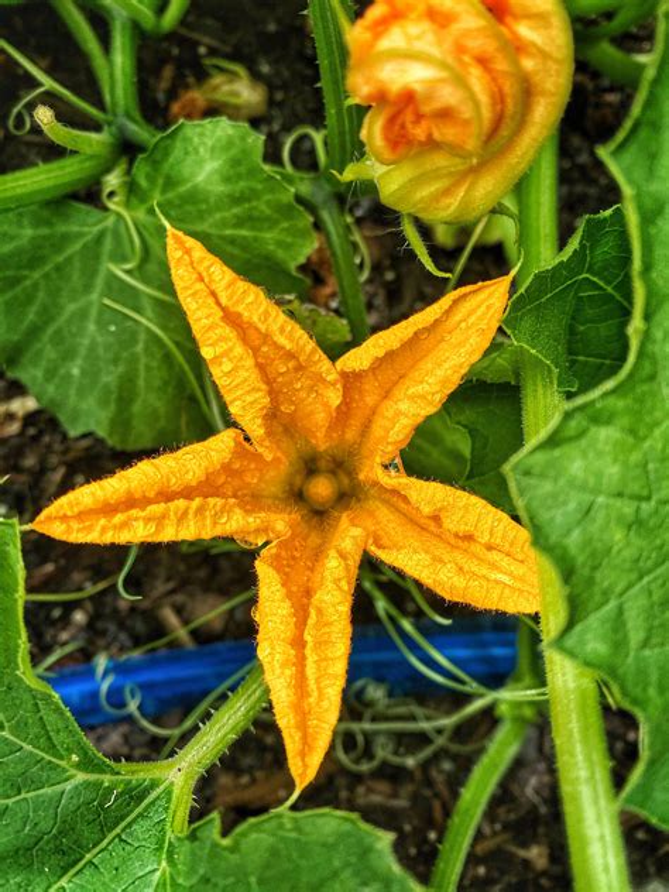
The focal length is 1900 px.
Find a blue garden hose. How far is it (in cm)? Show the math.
Location: (230, 657)
Endpoints: (57, 690), (514, 644)
Apparent size = sqrt((514 - 57)**2 + (690 - 644)**2) = 459 px
Physical size ~ 16.8 cm
Depth = focal length * physical size / apparent size = 1900 * 16.8 / 459 = 69.5 cm
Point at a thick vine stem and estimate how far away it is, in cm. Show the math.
Location: (563, 671)
Endpoints: (541, 151), (592, 891)
Apparent size = sqrt((592 - 541)**2 + (891 - 151)**2) = 742 px
Physical size ~ 20.5 cm
Depth = focal length * physical size / apparent size = 1900 * 20.5 / 742 = 52.5 cm
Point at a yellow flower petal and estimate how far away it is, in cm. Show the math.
Location: (306, 634)
Endpoints: (298, 786), (312, 524)
Apparent size = sqrt((312 - 298)**2 + (786 - 524)**2) = 262 px
Physical size ~ 7.0 cm
Depth = focal length * physical size / apparent size = 1900 * 7.0 / 262 = 50.8 cm
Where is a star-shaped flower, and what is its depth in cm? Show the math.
Location: (316, 479)
Endpoints: (181, 233), (312, 775)
Apparent size = sqrt((312 - 181)**2 + (775 - 233)**2) = 558 px
Physical size ~ 15.2 cm
Depth = focal length * physical size / apparent size = 1900 * 15.2 / 558 = 51.8 cm
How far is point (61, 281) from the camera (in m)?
0.64
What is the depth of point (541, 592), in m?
0.50
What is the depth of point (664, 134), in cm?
46.2
